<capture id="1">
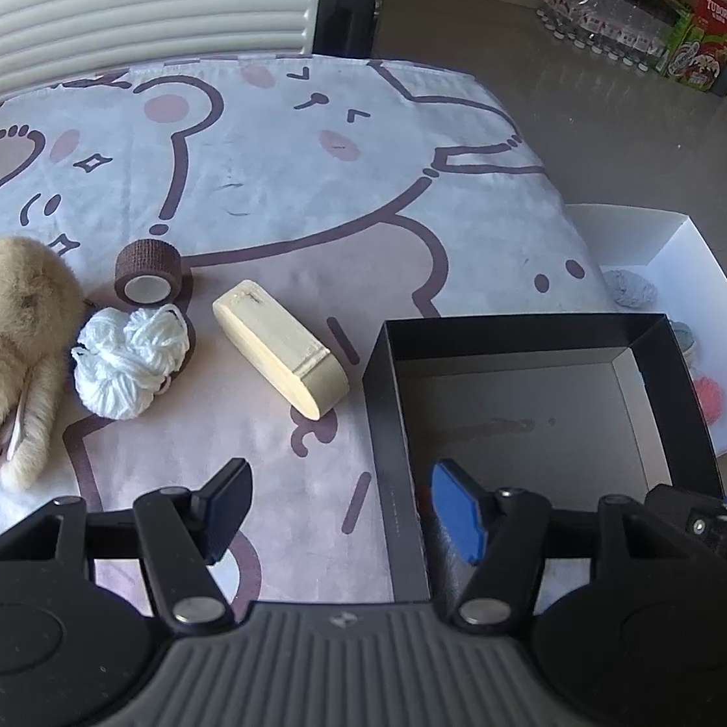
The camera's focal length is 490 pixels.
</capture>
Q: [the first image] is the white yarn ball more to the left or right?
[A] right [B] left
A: [B]
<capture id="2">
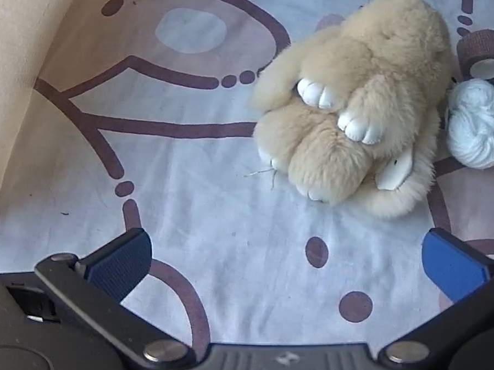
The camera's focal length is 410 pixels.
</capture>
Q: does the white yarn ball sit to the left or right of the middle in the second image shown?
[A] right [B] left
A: [A]
